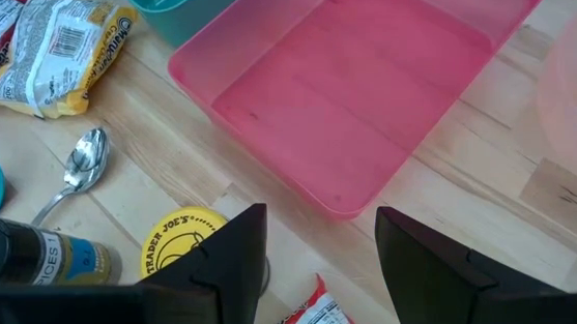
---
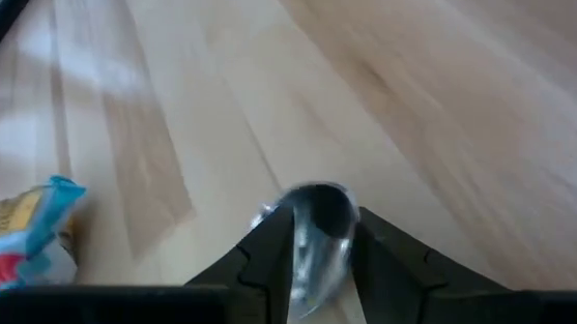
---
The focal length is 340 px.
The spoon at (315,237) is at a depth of 10.5 cm.
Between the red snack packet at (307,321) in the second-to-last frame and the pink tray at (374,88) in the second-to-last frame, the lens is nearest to the red snack packet.
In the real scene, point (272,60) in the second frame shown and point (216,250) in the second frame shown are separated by 8.6 cm, point to point.
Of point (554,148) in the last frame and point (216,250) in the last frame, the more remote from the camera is point (216,250) in the last frame.
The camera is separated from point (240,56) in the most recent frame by 16.4 cm.
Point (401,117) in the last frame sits 11.2 cm from the camera.
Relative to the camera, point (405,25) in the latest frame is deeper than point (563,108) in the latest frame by 3.2 cm.
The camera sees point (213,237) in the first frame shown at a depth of 8.0 cm.
